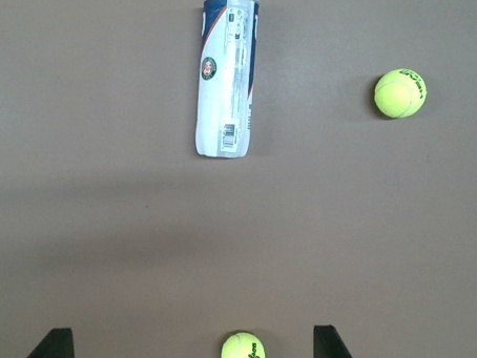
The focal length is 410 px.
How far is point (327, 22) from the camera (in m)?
0.58
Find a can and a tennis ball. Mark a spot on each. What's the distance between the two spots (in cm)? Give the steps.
Can: at (231, 12), depth ~ 50.9 cm
Tennis ball: at (401, 87), depth ~ 54.5 cm
Offset across the image ~ 24.6 cm
Depth offset = 54.5 - 50.9 = 3.6 cm
Total distance = sqrt(offset across the image**2 + depth offset**2) = sqrt(24.6**2 + 3.6**2) = 24.9 cm
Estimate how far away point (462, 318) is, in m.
0.66
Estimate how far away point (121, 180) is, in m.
0.62
